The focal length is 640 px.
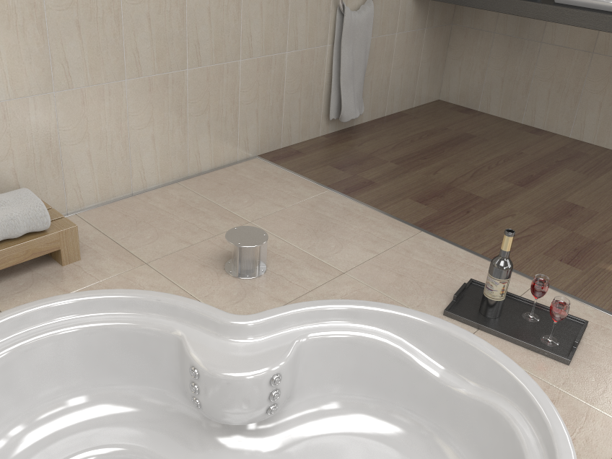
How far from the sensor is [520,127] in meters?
3.94

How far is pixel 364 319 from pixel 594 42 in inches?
95.4

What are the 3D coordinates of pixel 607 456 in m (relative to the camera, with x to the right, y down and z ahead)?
(0.75, 0.57, 1.64)

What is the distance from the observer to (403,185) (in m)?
3.03

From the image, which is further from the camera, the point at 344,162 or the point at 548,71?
the point at 548,71

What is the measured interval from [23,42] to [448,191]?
1.90 metres

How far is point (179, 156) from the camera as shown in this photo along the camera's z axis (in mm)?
2855

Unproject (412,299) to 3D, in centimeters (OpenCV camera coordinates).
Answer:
(36, 24, 219)

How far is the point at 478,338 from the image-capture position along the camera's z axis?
1.99m

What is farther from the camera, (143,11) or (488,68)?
(488,68)

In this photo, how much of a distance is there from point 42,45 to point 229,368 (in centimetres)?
130

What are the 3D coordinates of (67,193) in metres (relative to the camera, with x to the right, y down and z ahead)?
(-0.94, -0.14, 2.50)

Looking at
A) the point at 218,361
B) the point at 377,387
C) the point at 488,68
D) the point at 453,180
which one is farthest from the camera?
the point at 488,68

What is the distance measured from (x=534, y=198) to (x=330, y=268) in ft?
3.99

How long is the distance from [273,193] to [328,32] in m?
0.99

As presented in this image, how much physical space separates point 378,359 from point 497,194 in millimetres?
1264

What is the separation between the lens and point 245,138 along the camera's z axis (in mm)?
3120

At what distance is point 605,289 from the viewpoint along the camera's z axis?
7.68 ft

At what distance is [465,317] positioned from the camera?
6.84ft

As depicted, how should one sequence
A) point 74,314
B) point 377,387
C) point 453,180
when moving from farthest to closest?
point 453,180 → point 377,387 → point 74,314

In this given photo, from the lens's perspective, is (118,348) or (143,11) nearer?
(118,348)

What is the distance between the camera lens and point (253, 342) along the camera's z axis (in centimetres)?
200

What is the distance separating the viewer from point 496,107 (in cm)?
409
